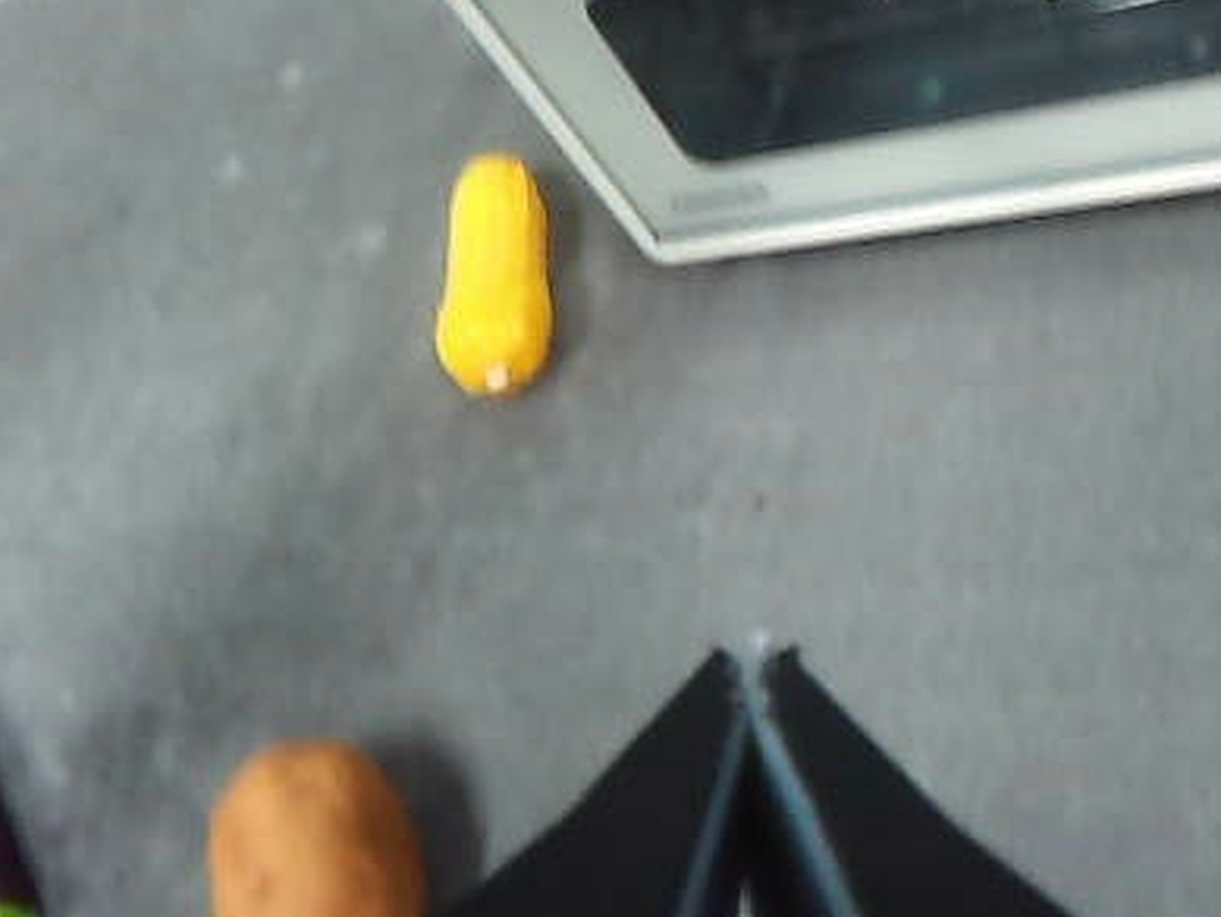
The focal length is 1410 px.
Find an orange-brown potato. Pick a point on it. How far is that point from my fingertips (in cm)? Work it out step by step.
Where the fingertips would meet: at (774, 746), depth ~ 12.3 cm
Orange-brown potato: at (315, 858), depth ~ 43.2 cm
Ahead = object depth - fingertip depth = 43.2 - 12.3 = 30.9 cm
Right of the fingertips ~ -13.7 cm
Down from the fingertips ~ 10.8 cm
Straight-line distance = sqrt(ahead**2 + right**2 + down**2) = sqrt(30.9**2 + (-13.7)**2 + 10.8**2) = 35.5 cm
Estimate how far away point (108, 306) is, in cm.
74.4
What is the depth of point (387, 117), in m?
0.736
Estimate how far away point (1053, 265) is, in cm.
50.5
